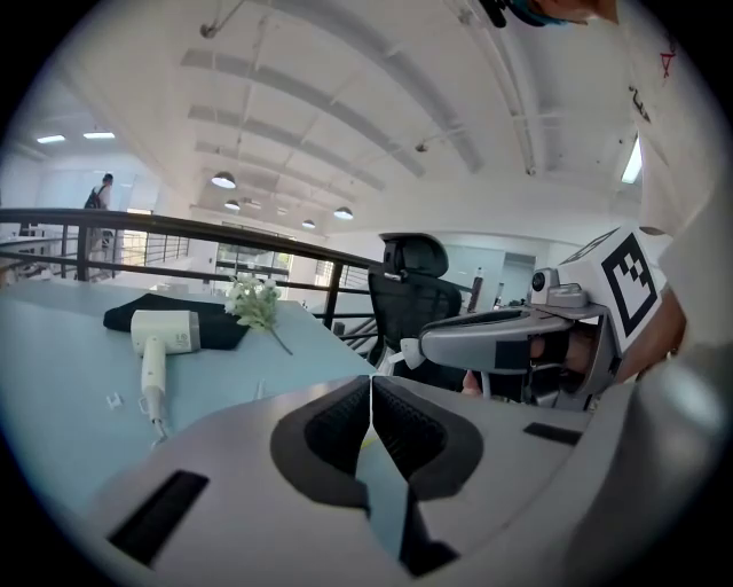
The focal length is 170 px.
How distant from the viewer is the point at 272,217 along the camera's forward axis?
221.70 inches

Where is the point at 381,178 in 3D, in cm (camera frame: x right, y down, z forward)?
(36.5, -320.5, 443.7)

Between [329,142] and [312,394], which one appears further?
[329,142]

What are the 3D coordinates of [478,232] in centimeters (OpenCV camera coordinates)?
(224.8, -120.1, 313.3)

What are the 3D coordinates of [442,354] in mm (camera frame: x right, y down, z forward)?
(53, 47, 115)

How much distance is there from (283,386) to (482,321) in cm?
28.3

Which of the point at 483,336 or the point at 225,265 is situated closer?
the point at 483,336

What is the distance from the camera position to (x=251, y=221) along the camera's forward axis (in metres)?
5.296

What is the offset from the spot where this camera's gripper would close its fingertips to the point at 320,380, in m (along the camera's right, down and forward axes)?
(-0.094, 0.104, 0.168)

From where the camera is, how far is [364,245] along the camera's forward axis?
5428 millimetres

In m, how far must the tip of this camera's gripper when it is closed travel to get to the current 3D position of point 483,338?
0.071

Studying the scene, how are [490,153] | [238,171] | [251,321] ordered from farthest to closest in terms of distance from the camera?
[238,171] > [490,153] > [251,321]

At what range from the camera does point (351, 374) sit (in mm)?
317

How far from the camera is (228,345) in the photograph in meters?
0.271

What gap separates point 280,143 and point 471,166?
4372mm

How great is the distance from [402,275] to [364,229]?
5.185 meters

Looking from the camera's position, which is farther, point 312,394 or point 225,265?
point 225,265

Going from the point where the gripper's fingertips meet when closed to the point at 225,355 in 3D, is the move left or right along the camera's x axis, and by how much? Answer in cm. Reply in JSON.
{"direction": "left", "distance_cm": 26.8}

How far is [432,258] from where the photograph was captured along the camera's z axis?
24.01 inches

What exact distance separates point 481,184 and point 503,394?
440.4 centimetres

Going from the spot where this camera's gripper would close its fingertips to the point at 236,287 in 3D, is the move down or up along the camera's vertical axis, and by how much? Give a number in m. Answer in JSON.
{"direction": "up", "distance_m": 0.062}

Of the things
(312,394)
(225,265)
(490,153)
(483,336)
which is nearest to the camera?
(312,394)

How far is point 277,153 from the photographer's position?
3.551m

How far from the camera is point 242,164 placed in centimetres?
370.6

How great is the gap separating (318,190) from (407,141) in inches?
133.55

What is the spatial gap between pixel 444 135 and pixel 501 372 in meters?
3.752

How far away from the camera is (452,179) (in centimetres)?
346.4
